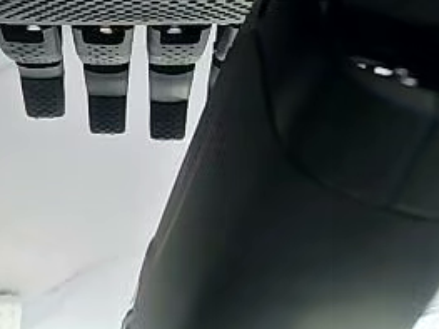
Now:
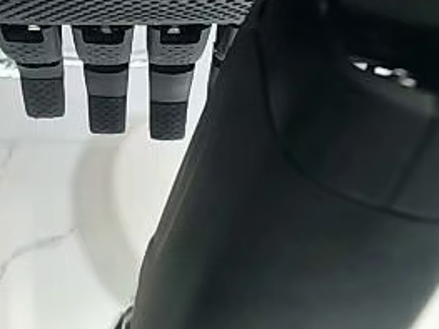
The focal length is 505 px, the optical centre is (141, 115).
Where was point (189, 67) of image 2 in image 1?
on the gripper
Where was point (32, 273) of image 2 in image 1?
out of view
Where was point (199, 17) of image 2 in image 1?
on the gripper
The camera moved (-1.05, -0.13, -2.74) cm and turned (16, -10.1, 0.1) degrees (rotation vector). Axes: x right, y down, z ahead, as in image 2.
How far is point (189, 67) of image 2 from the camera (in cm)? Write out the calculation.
Match in image 1: it moves with the camera, so can't triangulate
Depth ≈ 16.6 cm
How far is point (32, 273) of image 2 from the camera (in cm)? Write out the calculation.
Match in image 1: out of view, so can't triangulate
Depth ≈ 77.2 cm
